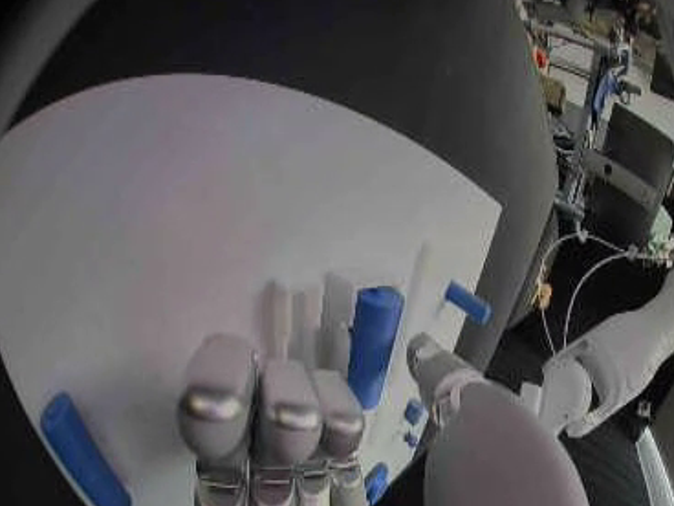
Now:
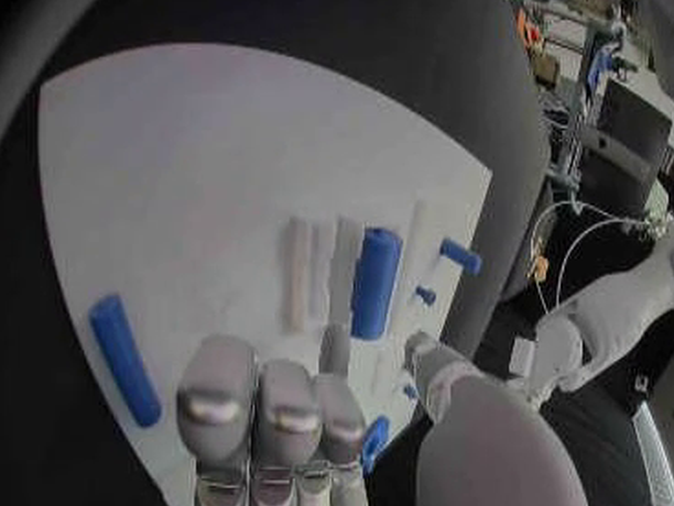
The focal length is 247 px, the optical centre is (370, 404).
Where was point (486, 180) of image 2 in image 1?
[495, 216]
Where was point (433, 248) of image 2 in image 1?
[436, 297]
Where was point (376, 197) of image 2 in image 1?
[372, 249]
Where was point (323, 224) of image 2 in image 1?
[307, 289]
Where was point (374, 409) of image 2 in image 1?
[372, 459]
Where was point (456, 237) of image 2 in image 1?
[462, 280]
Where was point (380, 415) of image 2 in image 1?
[378, 463]
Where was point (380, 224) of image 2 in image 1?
[376, 283]
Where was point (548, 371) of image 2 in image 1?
[556, 416]
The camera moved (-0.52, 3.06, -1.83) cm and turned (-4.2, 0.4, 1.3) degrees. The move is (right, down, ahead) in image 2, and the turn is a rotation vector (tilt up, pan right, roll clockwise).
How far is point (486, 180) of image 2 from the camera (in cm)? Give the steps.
Match in image 1: (495, 216)
Lens distortion: too large to triangulate
Depth by eye ~ 23.8 cm
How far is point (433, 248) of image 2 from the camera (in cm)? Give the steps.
Match in image 1: (436, 297)
Lens distortion: too large to triangulate
Depth by eye ~ 22.2 cm
